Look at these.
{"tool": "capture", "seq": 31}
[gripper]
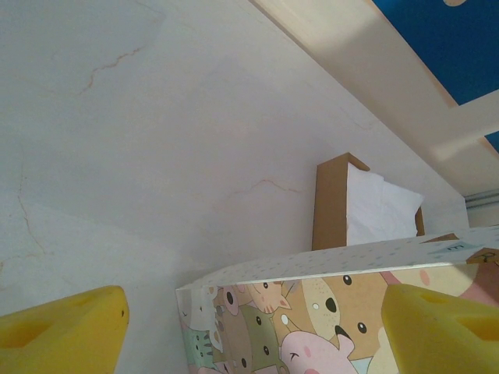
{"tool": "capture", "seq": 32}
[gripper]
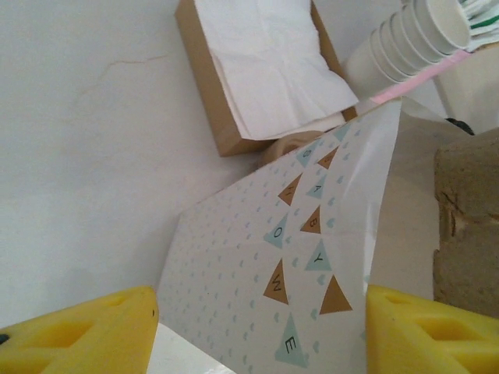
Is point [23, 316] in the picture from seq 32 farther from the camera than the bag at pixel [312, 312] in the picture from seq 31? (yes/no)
Yes.
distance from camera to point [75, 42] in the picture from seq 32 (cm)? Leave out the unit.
33.0
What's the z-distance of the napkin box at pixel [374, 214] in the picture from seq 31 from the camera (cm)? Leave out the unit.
45.2
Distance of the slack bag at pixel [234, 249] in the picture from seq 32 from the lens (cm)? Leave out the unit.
17.1
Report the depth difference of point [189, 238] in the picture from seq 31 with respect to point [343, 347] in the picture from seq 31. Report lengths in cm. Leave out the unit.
16.4
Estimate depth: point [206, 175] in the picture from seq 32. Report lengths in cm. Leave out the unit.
36.4
